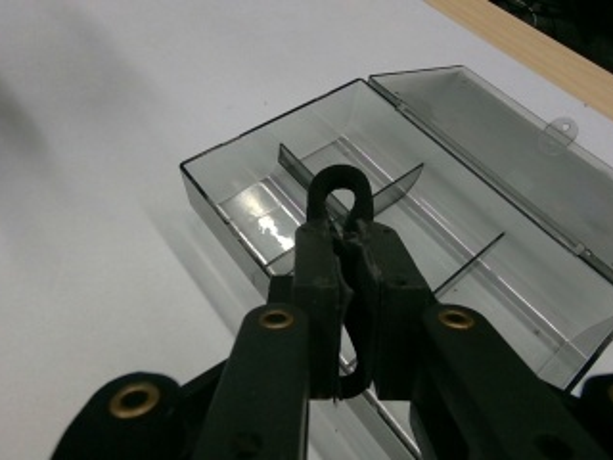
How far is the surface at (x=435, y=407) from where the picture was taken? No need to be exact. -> Approximately 67 mm
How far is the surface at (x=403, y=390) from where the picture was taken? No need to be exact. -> Approximately 78 mm
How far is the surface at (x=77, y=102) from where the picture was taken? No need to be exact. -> Approximately 281 mm
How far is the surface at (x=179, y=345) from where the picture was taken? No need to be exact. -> Approximately 199 mm
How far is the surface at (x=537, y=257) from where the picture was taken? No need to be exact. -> Approximately 213 mm
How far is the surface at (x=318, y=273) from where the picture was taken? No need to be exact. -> Approximately 81 mm
